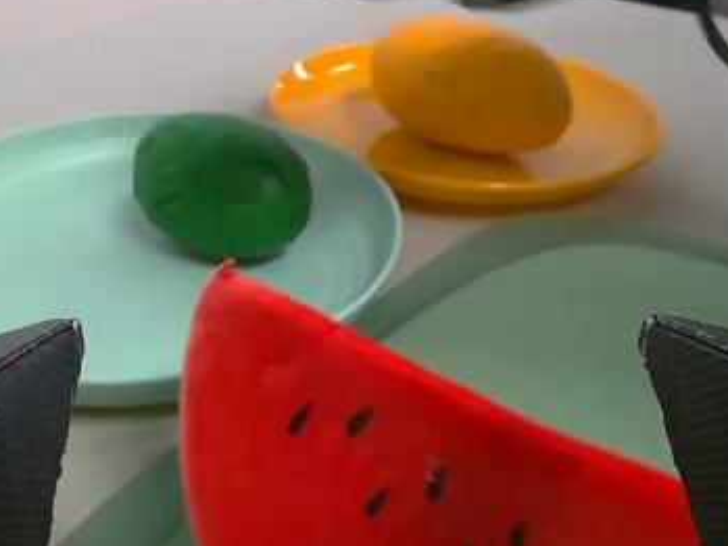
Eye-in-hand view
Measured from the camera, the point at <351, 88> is 45.6 centimetres away.
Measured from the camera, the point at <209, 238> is 30.3 centimetres away.
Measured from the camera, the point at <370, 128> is 41.5 centimetres away.
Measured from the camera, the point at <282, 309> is 15.6 centimetres away.
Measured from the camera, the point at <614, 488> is 12.5 centimetres away.
